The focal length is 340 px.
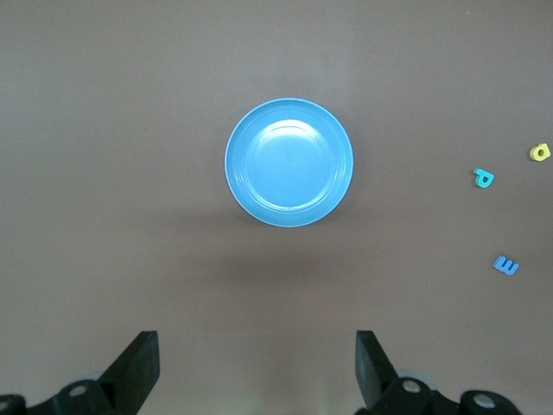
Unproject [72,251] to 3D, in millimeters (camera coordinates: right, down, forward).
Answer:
(-350, 67, 562)

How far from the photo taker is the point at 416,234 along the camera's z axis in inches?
22.22

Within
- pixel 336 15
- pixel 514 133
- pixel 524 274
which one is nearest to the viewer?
pixel 336 15

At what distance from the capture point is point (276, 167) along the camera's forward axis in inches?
20.96

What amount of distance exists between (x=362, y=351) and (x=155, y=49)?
0.520 m

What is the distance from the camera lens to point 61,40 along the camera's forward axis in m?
0.496

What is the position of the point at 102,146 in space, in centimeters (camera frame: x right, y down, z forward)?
(-28.1, -10.3, 52.8)

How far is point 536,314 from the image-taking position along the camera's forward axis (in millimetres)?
596

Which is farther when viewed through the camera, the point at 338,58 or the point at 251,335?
the point at 251,335

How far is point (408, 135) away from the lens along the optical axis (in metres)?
0.532

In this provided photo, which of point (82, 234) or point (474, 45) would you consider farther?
point (82, 234)

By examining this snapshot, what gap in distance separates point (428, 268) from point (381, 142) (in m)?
0.233

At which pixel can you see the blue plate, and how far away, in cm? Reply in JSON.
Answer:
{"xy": [289, 162], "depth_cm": 53.2}

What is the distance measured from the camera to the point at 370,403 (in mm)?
89

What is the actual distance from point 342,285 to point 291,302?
0.093 m

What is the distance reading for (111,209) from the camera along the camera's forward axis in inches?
21.61

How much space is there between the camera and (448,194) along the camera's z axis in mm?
551
